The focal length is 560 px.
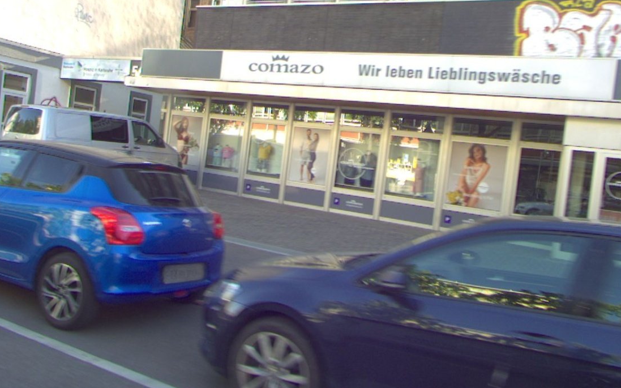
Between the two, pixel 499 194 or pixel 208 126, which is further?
pixel 208 126

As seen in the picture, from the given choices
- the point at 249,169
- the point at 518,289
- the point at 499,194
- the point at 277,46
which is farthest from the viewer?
the point at 249,169

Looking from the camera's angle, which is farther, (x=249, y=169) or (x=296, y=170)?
(x=249, y=169)

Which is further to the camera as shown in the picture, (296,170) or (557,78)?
(296,170)

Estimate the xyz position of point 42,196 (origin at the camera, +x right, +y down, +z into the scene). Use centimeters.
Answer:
(-236, 2, 487)

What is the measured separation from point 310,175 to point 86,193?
10730mm

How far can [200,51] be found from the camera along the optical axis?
1609 cm

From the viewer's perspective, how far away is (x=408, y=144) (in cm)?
1444

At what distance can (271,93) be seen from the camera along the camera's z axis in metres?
14.0

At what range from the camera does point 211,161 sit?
17466 millimetres

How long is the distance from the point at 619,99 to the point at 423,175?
4.84 metres

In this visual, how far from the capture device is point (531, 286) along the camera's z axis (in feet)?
14.0

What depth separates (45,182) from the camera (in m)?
5.18

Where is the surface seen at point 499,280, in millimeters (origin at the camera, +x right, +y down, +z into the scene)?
(1427, 622, 4283)

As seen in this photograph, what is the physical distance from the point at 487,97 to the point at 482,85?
1193 millimetres

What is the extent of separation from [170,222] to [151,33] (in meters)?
20.8

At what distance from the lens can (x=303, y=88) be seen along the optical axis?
50.1ft

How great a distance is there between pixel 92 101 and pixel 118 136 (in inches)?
329

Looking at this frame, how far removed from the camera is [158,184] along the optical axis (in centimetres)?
535

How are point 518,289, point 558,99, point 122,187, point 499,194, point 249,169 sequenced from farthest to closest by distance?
point 249,169
point 499,194
point 558,99
point 122,187
point 518,289

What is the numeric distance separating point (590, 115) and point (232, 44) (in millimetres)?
9360

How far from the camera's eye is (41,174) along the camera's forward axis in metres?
5.24

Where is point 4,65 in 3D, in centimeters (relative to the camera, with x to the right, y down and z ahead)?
(-1012, -407, 1810)
